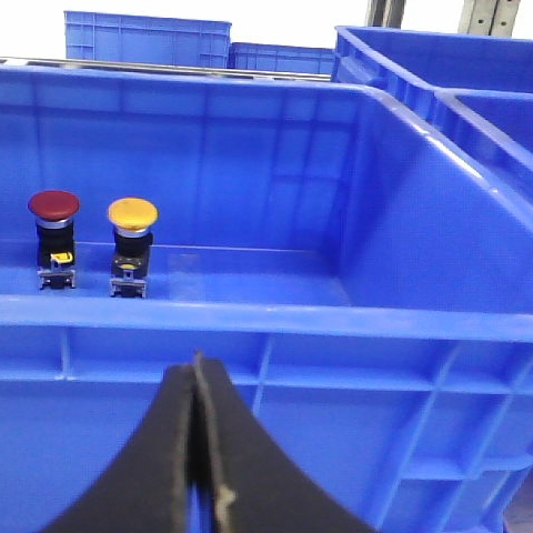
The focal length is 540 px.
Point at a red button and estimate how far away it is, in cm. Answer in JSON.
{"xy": [52, 207], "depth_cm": 40.5}
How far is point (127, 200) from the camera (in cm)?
41.5
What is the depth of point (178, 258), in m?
0.481
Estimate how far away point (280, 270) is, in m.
0.479
